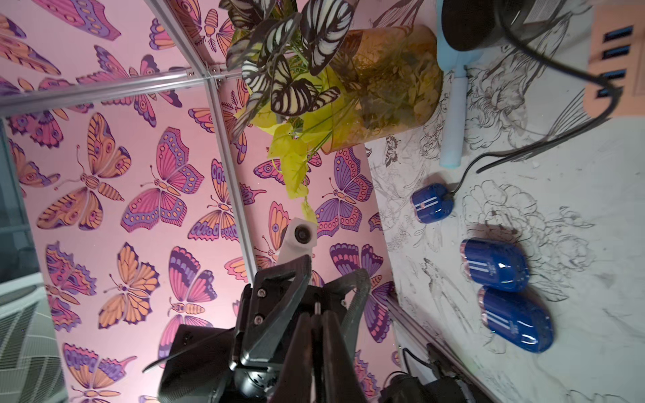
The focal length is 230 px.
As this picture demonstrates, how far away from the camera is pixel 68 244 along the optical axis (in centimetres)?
63.0

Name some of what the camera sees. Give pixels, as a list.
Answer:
- black cable [460,180]

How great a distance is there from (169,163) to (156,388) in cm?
61.5

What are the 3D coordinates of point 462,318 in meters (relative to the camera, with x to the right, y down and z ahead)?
(0.250, 0.194, 0.389)

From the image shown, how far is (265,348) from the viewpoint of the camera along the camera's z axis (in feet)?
0.538

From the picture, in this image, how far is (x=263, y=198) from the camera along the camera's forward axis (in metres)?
0.692

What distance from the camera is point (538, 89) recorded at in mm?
208

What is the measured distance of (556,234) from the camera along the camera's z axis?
0.221 meters

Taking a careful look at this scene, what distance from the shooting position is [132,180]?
2.130 ft

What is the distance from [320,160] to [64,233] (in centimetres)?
74.6

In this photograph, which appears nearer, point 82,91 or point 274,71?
point 274,71

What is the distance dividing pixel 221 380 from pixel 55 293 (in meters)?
0.758

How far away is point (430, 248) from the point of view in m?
0.432

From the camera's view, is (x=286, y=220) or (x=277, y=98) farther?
(x=286, y=220)

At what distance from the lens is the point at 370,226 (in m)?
0.731

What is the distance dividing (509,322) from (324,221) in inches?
19.65

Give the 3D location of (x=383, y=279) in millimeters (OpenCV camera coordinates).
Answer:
(216, 249, 735)

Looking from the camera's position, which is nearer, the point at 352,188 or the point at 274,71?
the point at 274,71
